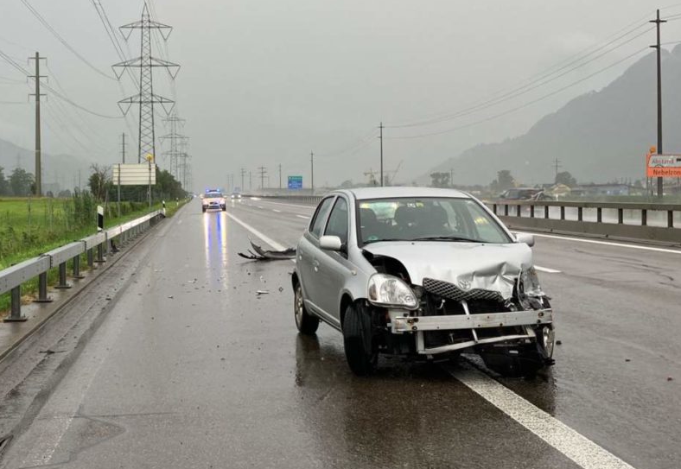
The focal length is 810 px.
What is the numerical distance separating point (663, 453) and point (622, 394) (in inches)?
53.8

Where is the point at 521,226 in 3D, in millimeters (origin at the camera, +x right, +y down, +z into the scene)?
(7022, -299, 31588)

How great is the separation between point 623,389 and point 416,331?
1584mm

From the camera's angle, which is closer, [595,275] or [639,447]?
[639,447]

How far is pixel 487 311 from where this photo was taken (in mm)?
6267

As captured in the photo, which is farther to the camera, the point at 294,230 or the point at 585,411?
the point at 294,230

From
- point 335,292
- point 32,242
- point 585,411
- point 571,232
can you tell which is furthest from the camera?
point 571,232

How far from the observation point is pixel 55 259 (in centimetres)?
1120

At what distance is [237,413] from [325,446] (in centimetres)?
101

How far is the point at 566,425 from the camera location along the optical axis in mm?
5135

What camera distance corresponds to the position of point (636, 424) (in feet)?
16.9

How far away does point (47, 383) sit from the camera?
651 centimetres

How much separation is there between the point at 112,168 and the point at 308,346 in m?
43.1

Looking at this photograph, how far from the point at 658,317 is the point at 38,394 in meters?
6.83

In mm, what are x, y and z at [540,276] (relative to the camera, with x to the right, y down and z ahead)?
(3410, 724, 13885)

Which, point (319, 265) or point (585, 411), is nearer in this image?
point (585, 411)

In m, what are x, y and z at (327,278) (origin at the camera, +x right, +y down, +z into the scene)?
(-0.12, 0.40, 7.39)

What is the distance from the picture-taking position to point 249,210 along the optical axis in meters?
67.4

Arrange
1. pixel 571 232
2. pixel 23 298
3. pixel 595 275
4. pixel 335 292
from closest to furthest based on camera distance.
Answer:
pixel 335 292
pixel 23 298
pixel 595 275
pixel 571 232

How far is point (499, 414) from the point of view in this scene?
17.8 ft

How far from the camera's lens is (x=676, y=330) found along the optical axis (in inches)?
337

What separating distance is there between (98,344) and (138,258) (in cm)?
1128

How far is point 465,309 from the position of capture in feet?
20.2
